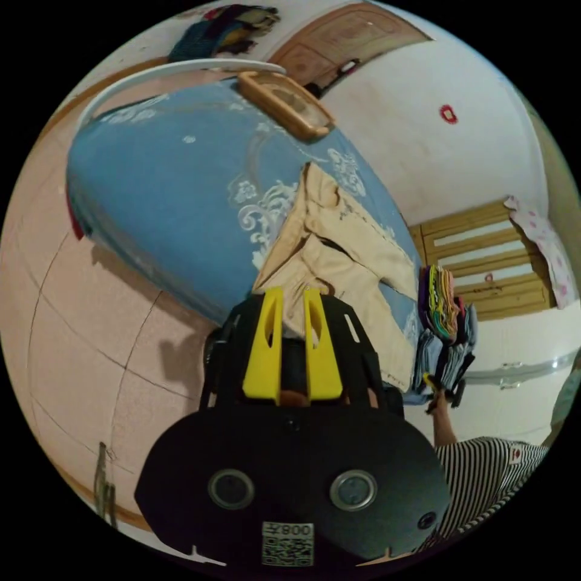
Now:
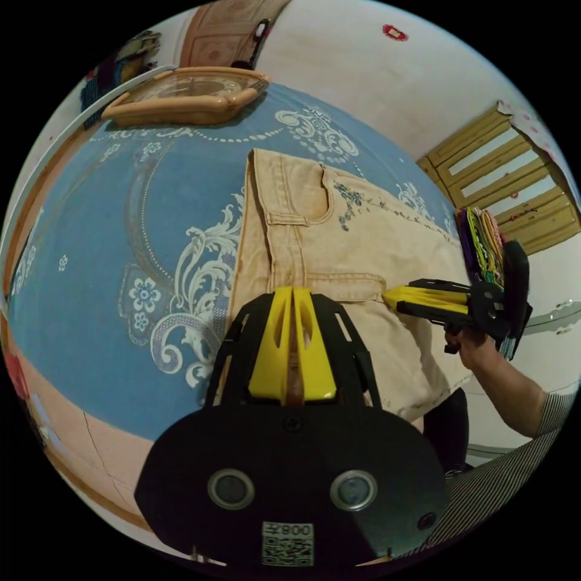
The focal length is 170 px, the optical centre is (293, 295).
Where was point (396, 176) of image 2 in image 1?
[383, 219]
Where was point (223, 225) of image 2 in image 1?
[292, 188]
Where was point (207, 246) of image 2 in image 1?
[283, 192]
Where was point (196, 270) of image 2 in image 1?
[276, 197]
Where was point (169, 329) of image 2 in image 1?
[253, 210]
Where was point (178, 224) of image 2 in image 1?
[272, 174]
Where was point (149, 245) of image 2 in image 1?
[256, 172]
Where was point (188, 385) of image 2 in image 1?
[250, 240]
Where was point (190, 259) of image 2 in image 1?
[274, 192]
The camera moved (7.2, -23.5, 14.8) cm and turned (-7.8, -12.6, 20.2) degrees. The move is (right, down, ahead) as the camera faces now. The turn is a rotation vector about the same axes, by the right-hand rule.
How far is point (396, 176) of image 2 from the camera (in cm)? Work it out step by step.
Match in image 1: (383, 219)
Lens distortion: too large to triangulate
Depth ≈ 45.1 cm
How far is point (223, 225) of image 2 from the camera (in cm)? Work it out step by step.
Match in image 1: (292, 188)
Lens distortion: too large to triangulate
Depth ≈ 21.7 cm
